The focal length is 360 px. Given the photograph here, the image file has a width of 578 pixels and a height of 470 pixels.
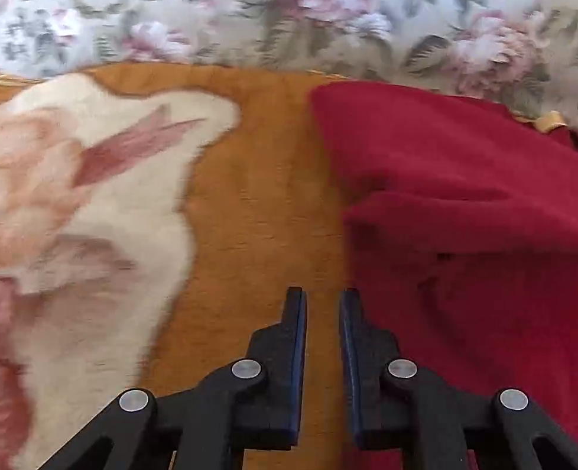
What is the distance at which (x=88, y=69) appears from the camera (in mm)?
239

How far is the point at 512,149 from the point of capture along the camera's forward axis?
0.174 m

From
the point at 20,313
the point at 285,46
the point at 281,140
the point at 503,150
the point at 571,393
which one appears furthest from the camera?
the point at 285,46

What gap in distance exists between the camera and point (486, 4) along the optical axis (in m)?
0.216

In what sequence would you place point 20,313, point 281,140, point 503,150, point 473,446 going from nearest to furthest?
1. point 473,446
2. point 20,313
3. point 503,150
4. point 281,140

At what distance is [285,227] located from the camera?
0.188m

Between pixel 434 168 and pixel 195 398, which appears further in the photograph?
pixel 434 168

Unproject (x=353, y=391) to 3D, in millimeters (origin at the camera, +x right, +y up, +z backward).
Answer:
(14, -35, -74)

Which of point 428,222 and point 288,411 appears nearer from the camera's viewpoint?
point 288,411

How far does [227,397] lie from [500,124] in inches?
8.25

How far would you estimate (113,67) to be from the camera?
9.75 inches

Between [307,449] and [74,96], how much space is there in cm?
27.3

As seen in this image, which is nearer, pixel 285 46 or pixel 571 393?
pixel 571 393

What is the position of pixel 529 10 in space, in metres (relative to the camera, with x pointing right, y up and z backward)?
(0.199, 0.187, -0.212)

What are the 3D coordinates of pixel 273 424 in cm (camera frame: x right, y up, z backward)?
(-0.4, -3.9, -6.8)

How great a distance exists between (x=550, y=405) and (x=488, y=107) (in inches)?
9.39

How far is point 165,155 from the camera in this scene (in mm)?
209

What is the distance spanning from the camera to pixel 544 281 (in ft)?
0.501

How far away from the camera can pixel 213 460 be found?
5.4 centimetres

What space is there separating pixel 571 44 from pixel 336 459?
364 mm

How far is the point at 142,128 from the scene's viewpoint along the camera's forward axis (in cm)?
22.3

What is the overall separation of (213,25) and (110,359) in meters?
0.241

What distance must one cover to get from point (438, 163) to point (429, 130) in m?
0.024
